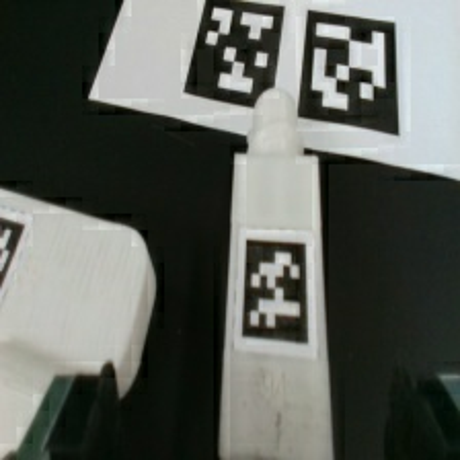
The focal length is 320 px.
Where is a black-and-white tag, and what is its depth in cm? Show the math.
Pixel: (348, 77)
Edge pixels: (304, 67), (394, 76)
Size in the image = √((394 − 304)² + (76 − 67)²) = 90 px
Actual size ≈ 4.5 cm
Depth = focal length × actual size ÷ size in the image = 320 × 4.5 ÷ 90 = 16.0 cm
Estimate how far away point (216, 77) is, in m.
0.177
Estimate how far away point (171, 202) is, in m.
0.152
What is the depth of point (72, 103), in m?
0.178
